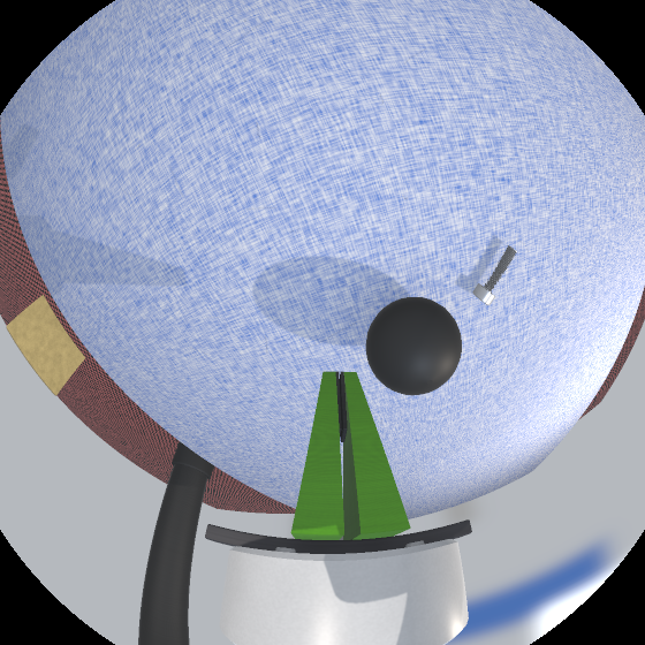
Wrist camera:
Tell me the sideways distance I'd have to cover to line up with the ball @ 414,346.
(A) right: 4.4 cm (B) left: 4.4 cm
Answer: A
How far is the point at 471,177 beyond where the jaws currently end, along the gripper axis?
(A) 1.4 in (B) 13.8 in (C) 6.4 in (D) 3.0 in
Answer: D
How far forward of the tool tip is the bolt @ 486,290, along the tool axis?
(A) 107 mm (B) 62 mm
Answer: B
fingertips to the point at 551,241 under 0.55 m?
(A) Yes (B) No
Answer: A
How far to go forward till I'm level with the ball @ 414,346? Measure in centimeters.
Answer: 1.6 cm.
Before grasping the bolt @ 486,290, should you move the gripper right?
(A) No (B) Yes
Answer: B
